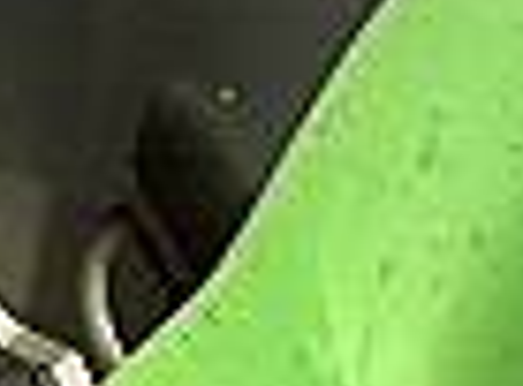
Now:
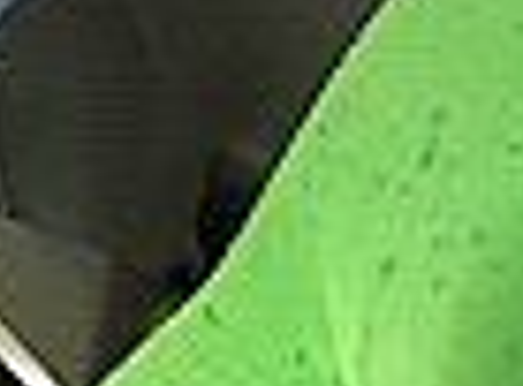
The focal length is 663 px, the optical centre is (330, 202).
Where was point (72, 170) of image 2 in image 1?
[13, 115]
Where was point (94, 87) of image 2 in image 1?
[32, 33]
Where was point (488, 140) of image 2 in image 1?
moved
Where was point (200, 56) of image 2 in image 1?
out of view
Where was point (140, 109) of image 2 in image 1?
[77, 54]
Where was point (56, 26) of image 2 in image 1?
out of view
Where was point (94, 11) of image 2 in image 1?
out of view
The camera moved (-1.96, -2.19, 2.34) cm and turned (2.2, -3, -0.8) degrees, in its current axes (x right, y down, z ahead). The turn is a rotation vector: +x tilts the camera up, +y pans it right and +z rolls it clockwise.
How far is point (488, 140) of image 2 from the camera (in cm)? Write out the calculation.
Match in image 1: it moved, so can't triangulate
Estimated depth: about 7.2 cm
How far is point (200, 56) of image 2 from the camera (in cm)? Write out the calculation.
Match in image 1: out of view, so can't triangulate
Estimated depth: about 34.1 cm
